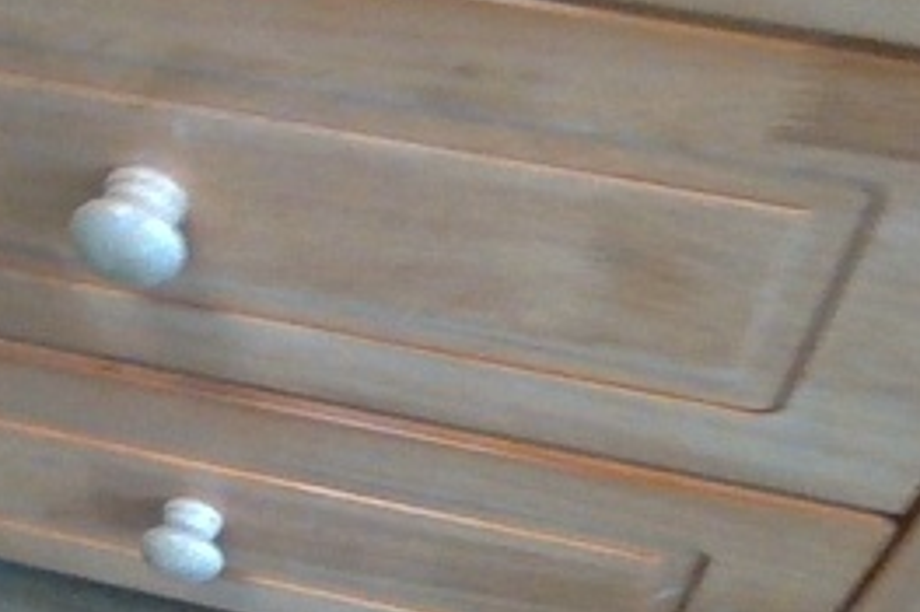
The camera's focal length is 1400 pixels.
What's the round pale drawer knob at (127, 236)'s width? (Unit: inches)
0.9 inches
